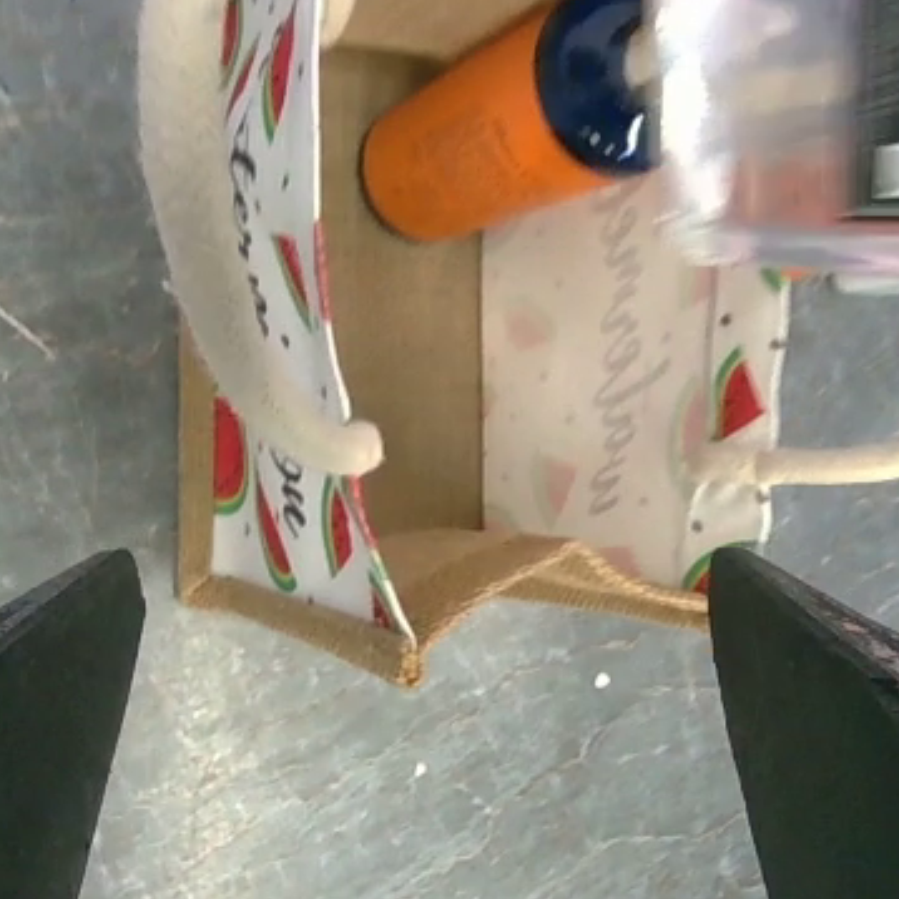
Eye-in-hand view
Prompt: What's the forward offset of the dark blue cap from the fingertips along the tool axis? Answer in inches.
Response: 6.7

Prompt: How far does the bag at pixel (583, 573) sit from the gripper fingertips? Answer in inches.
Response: 4.7

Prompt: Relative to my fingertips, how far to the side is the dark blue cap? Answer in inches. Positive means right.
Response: 1.7

